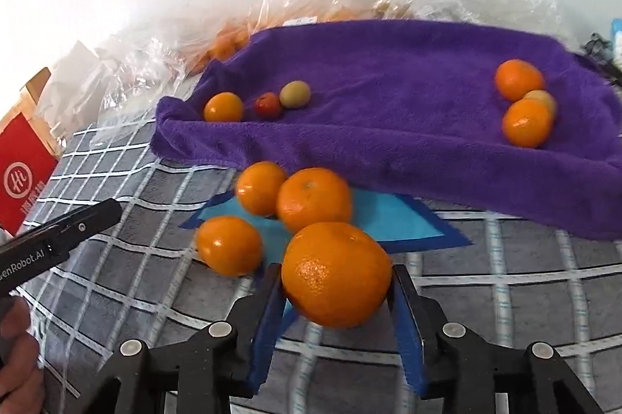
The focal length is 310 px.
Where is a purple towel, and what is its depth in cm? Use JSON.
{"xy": [406, 107], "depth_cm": 22.1}
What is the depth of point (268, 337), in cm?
8.1
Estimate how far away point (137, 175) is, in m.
0.228
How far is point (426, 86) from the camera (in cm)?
23.6
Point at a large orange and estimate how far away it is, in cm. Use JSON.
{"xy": [335, 269], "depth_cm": 9.5}
